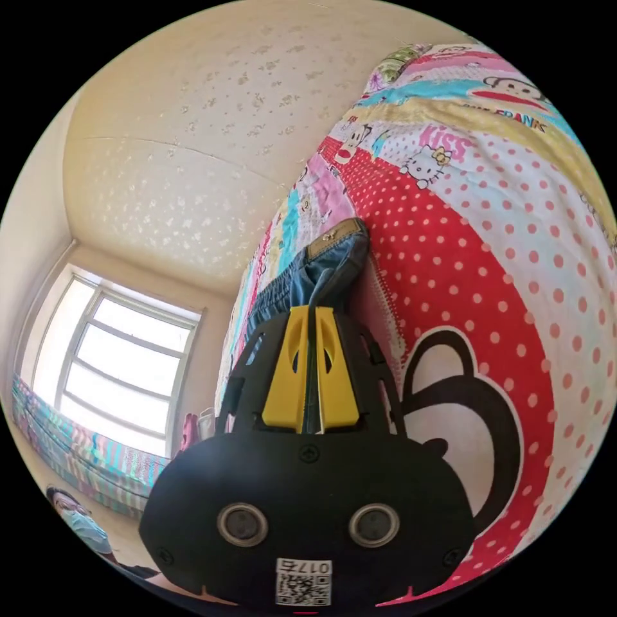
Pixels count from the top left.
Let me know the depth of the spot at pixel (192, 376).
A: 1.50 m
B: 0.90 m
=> A
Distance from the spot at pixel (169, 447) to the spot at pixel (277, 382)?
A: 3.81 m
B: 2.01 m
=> B
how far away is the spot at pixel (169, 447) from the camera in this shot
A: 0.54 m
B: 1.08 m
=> B
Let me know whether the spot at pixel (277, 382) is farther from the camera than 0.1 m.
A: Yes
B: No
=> B
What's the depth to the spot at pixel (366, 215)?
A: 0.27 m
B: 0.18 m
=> A
